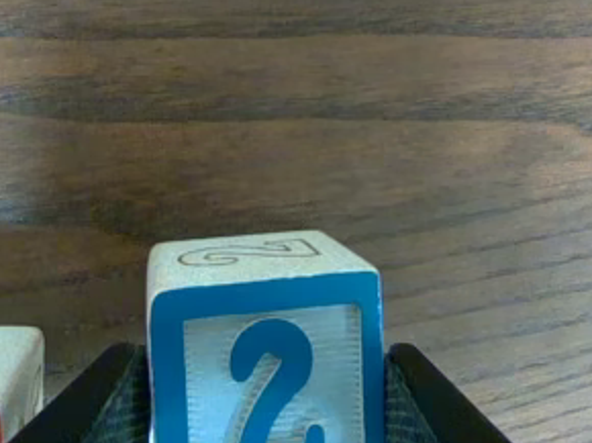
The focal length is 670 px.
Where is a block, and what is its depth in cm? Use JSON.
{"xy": [264, 299], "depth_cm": 7.9}
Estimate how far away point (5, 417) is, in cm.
7.7
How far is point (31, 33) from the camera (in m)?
0.11
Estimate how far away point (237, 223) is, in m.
0.11
